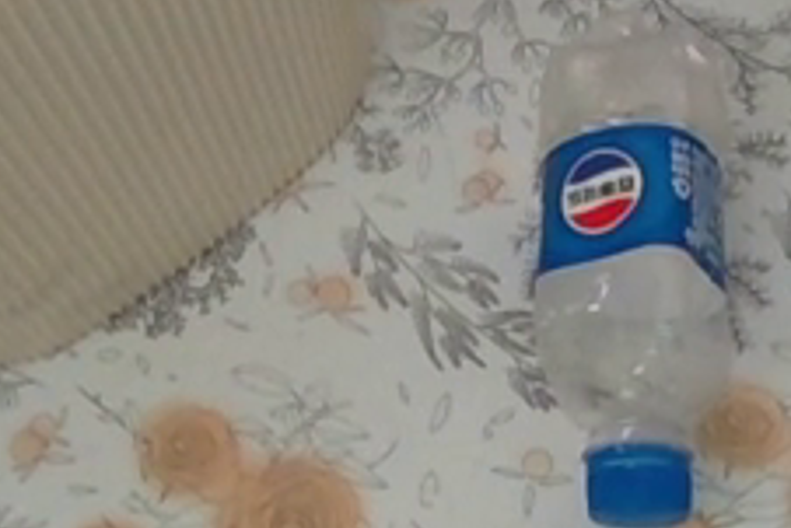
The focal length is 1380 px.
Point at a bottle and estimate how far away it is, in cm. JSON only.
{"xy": [628, 288], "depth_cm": 39.5}
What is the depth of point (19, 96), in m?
0.344
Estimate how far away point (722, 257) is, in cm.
42.6
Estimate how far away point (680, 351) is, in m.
0.391
